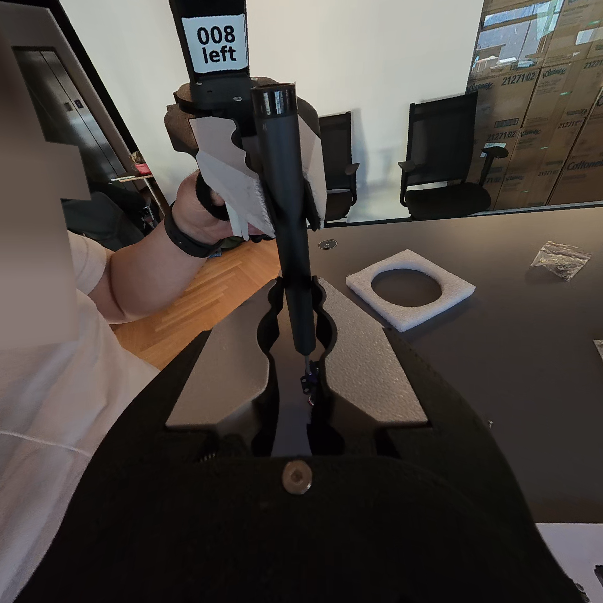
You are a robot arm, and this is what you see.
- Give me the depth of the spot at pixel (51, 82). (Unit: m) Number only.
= 3.639
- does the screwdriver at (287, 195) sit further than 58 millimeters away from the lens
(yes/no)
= Yes.
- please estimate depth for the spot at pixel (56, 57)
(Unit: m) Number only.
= 3.653
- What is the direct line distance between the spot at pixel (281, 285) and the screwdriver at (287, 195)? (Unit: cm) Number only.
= 4.2
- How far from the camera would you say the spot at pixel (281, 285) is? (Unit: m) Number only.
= 0.126
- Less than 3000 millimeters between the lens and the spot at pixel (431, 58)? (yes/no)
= Yes.
